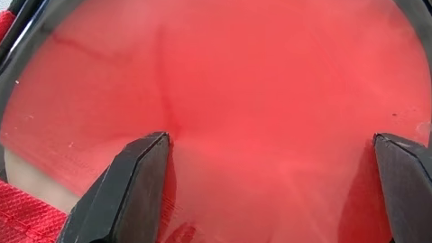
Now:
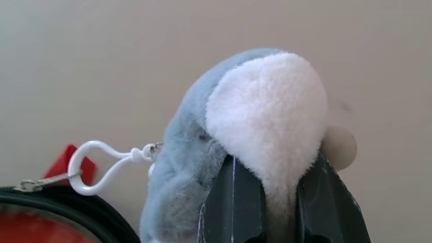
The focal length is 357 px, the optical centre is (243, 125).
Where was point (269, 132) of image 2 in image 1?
out of view
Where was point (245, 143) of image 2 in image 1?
out of view
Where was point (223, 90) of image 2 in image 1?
out of view
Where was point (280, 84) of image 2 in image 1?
out of view
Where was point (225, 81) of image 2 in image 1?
out of view
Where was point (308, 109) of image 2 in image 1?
out of view
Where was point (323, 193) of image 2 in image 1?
on the gripper
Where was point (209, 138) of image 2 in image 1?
out of view
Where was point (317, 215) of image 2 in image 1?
on the gripper
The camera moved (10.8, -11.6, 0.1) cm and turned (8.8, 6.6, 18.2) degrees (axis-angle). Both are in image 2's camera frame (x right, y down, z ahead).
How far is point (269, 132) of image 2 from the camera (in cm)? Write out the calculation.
In image 1: out of view, so can't triangulate
Depth by eye ≈ 9.4 cm
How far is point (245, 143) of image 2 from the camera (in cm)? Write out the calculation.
In image 1: out of view, so can't triangulate
Depth by eye ≈ 9.5 cm
